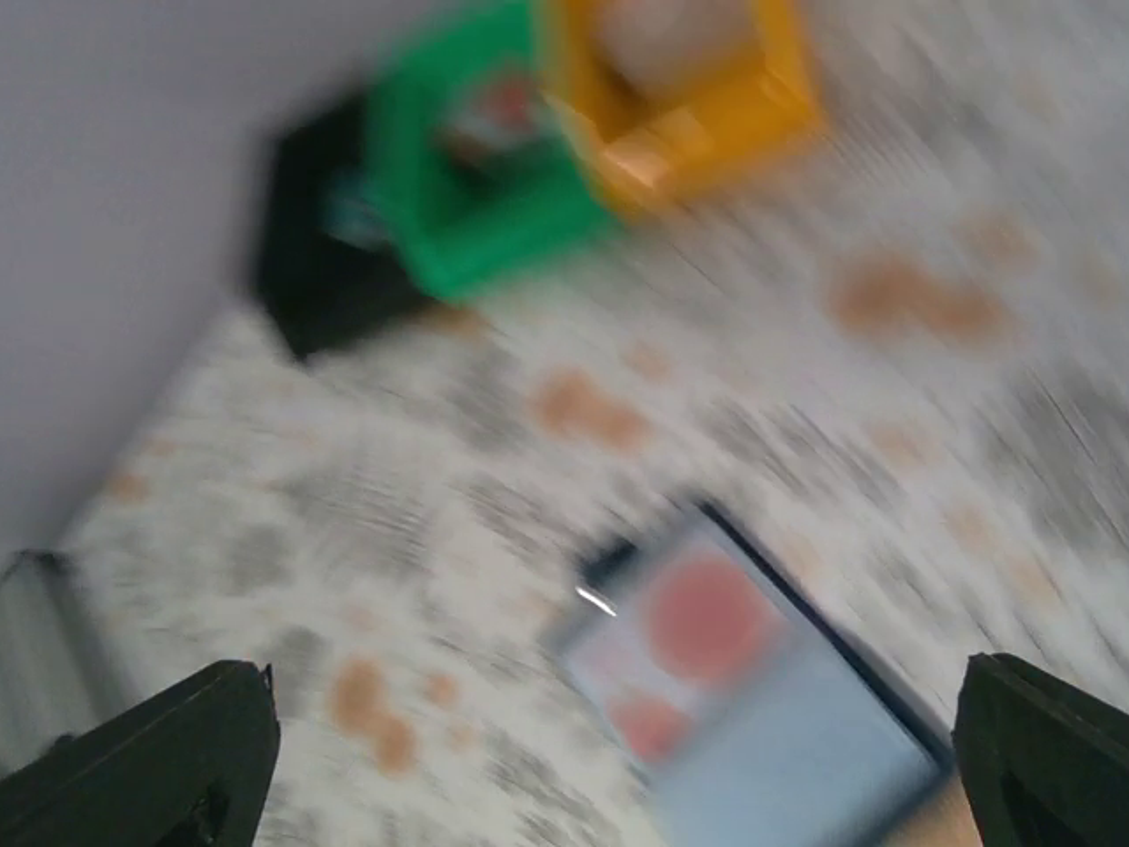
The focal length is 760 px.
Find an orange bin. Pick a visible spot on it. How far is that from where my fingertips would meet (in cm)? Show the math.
Where the fingertips would meet: pixel (621, 699), depth ≈ 9.5 cm
Orange bin: pixel (667, 145), depth ≈ 39.8 cm
Ahead = object depth - fingertip depth = 39.8 - 9.5 = 30.3 cm
Right of the fingertips ≈ 3.0 cm
Down from the fingertips ≈ -18.4 cm
Straight-line distance = sqrt(ahead^2 + right^2 + down^2) = sqrt(30.3^2 + 3.0^2 + (-18.4)^2) = 35.6 cm
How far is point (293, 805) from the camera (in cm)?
40.1
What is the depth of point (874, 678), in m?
0.295
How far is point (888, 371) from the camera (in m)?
0.342
